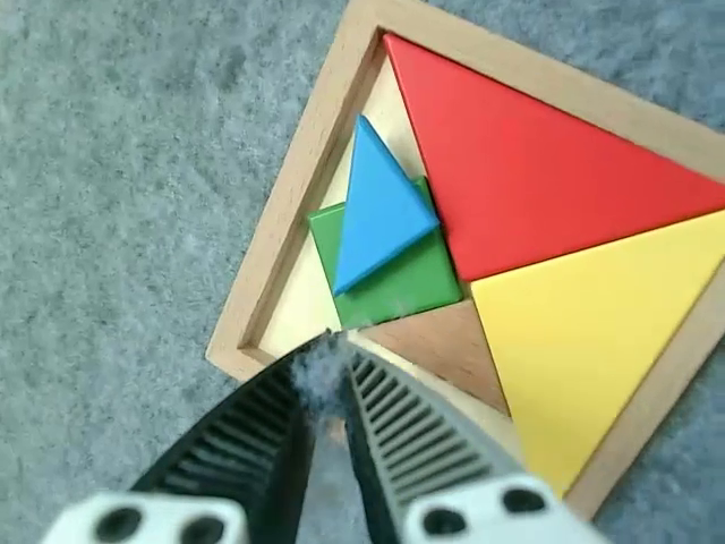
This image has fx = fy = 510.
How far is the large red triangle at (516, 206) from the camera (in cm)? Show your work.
Real span ≈ 4.4 cm
Opposite edges: (486, 276), (560, 111)
Span in the image = sqrt((560 - 486)^2 + (276 - 111)^2) = 181 px
Depth = focal length * real span / span in the image = 510 * 4.4 / 181 = 12.4 cm
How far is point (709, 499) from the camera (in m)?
0.136
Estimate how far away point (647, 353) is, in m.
0.127
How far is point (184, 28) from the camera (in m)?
0.157
